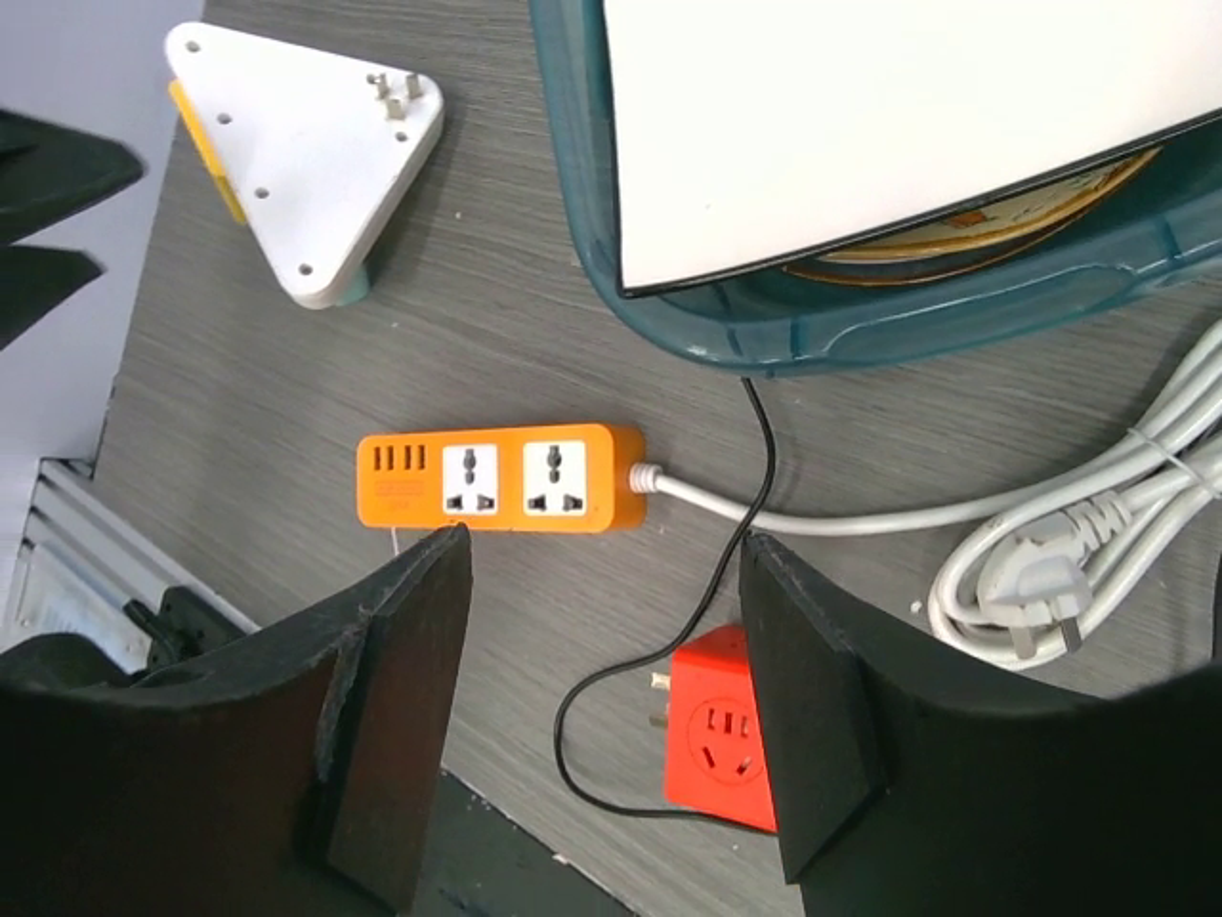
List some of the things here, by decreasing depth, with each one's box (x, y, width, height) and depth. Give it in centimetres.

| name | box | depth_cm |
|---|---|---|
| white triangular power strip | [166, 23, 277, 285] | 37.5 |
| orange power strip | [357, 424, 288, 109] | 33.8 |
| red power adapter | [663, 625, 114, 206] | 27.2 |
| teal plastic bin | [531, 0, 691, 374] | 19.1 |

